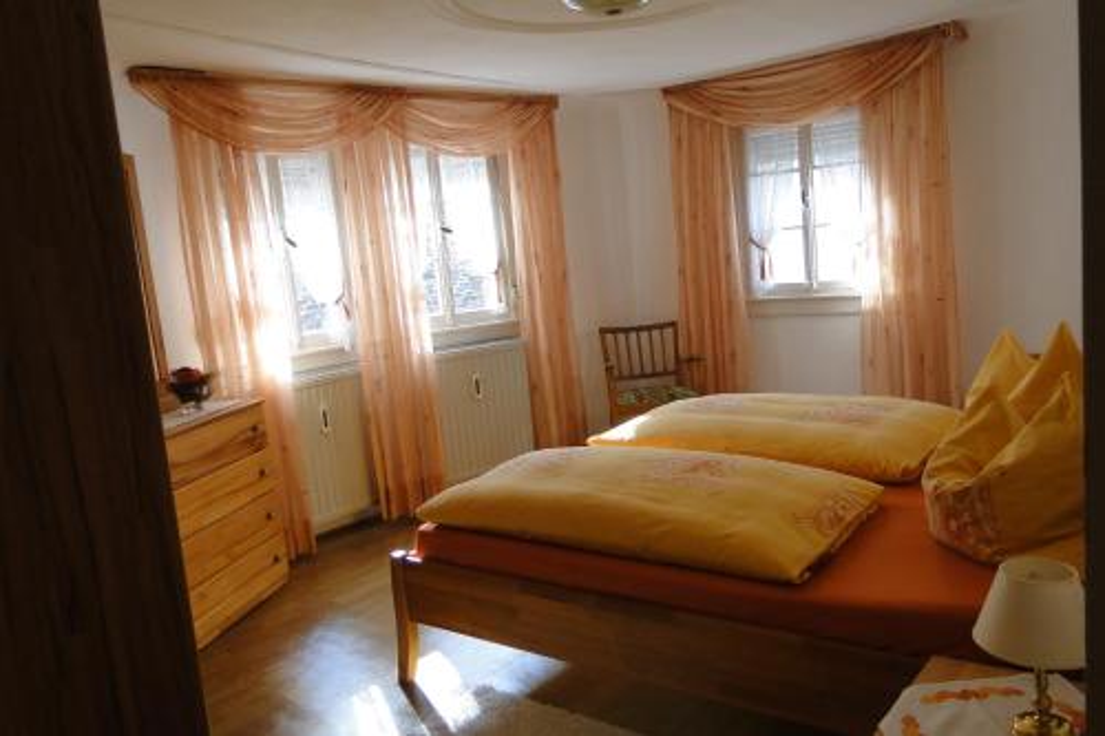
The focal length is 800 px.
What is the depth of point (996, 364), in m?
2.320
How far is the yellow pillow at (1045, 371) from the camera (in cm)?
209.4
